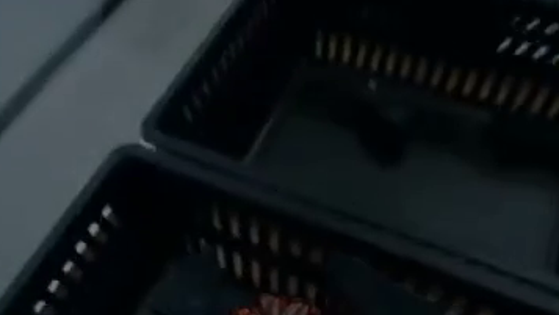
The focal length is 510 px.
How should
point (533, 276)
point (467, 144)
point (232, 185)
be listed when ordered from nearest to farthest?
point (533, 276)
point (232, 185)
point (467, 144)

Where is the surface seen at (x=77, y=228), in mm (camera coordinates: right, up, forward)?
(-60, -21, 147)

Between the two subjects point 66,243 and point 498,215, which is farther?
point 498,215

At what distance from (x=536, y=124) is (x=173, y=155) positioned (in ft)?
0.502

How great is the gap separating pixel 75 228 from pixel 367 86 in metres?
0.148

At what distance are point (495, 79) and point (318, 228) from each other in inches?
4.87

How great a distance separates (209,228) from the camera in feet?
0.567

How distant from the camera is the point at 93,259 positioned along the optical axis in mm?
155

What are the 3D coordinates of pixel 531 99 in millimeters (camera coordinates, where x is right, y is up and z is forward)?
(104, 24, 216)

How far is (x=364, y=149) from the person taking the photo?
0.218 meters

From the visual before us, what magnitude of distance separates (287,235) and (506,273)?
2.36 inches

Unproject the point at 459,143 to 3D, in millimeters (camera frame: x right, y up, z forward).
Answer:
(76, 6, 219)

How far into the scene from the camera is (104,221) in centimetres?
15.6

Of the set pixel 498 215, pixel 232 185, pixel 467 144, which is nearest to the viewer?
pixel 232 185

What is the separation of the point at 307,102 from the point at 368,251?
11.1cm

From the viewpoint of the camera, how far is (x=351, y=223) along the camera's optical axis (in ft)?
0.453

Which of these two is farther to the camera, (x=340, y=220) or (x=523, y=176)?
(x=523, y=176)

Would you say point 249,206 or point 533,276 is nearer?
point 533,276

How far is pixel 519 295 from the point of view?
12.4cm

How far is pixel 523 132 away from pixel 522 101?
0.013 metres

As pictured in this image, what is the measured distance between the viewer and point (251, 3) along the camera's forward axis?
0.668 feet

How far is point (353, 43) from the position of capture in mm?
238

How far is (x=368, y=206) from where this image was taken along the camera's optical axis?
20.1 cm
